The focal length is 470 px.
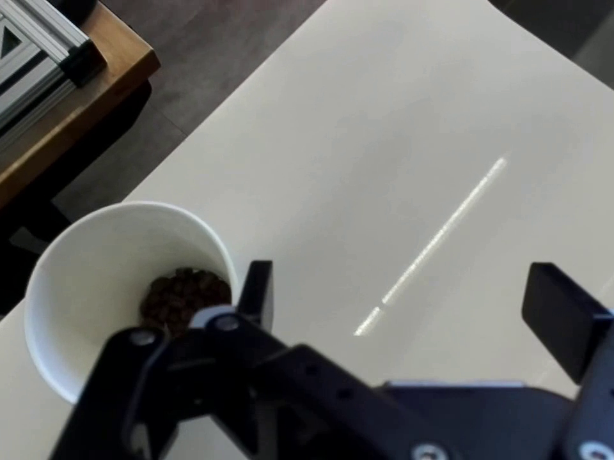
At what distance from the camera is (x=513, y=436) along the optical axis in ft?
0.273

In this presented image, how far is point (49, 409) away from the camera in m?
0.289

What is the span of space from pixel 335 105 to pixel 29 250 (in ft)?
1.452

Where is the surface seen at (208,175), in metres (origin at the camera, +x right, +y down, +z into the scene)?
(-0.069, -0.038, 0.327)

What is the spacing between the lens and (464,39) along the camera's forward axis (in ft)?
1.172

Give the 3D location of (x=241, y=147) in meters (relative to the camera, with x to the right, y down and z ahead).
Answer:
(-0.046, -0.058, 0.333)

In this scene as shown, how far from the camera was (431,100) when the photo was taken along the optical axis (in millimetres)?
345

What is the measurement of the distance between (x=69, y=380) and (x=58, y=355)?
1.5 centimetres

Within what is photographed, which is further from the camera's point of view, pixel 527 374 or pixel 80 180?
pixel 80 180

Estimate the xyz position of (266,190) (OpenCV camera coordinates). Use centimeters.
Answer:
(-2.8, -2.7, 32.6)

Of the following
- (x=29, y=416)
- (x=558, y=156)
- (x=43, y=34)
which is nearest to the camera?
(x=29, y=416)

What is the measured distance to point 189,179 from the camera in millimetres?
326

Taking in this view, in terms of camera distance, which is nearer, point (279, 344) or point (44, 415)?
point (279, 344)

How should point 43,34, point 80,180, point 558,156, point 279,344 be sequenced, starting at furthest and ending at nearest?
point 80,180 > point 43,34 > point 558,156 > point 279,344

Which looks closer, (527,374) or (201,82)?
(527,374)

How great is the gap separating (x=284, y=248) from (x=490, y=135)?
17.0 cm

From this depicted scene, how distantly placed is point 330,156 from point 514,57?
0.161m

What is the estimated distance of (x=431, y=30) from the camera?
1.176ft

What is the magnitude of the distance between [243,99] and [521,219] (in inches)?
8.42

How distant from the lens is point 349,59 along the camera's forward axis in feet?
1.152

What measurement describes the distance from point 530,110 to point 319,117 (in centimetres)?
15.5

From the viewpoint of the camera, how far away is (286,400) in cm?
8.8

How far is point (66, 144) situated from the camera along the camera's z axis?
0.446m
